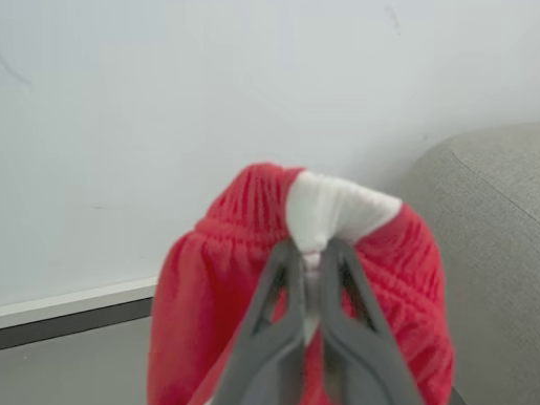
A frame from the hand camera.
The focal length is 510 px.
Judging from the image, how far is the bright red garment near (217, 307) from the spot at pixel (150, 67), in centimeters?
About 48.0 centimeters
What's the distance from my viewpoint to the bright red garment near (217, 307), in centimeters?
About 11.8 centimeters
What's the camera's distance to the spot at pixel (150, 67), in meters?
About 0.554 meters
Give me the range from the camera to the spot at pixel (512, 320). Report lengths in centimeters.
About 50.9 centimeters
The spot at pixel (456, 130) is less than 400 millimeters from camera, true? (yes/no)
No
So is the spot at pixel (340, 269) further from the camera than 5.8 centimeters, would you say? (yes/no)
Yes
